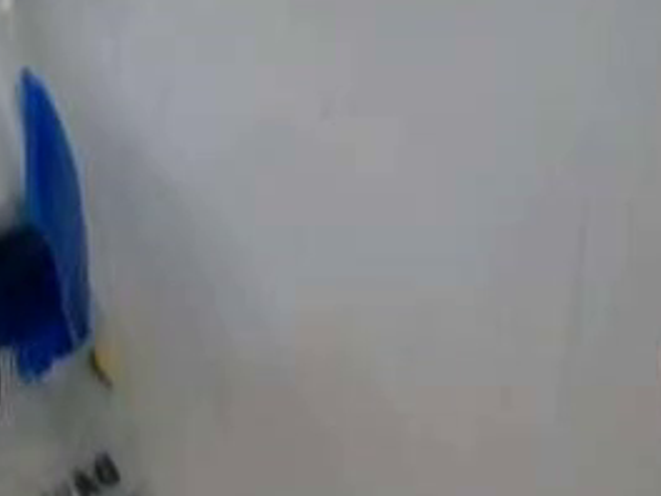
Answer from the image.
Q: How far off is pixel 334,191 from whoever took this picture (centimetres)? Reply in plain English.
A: Somewhere near 53.7 centimetres.
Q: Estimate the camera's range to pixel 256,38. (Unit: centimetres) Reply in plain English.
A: It's roughly 52.5 centimetres from the lens.
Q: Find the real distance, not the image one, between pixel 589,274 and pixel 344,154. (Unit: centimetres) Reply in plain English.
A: Straight line: 17.2 centimetres.
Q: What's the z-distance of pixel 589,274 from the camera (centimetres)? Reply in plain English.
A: Roughly 55.4 centimetres.
